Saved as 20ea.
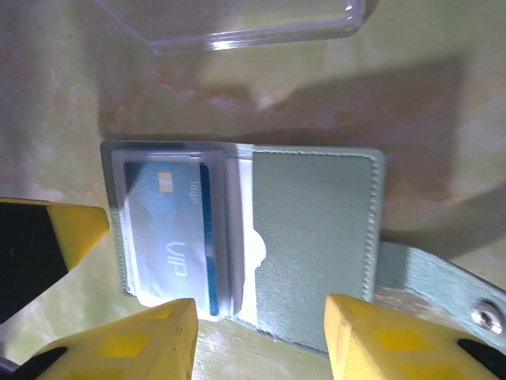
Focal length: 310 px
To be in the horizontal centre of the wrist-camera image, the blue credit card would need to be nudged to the right.
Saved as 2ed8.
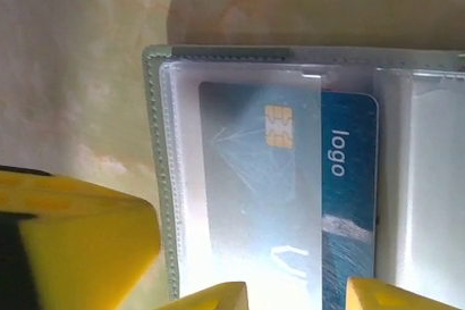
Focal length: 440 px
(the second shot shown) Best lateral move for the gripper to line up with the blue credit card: right.
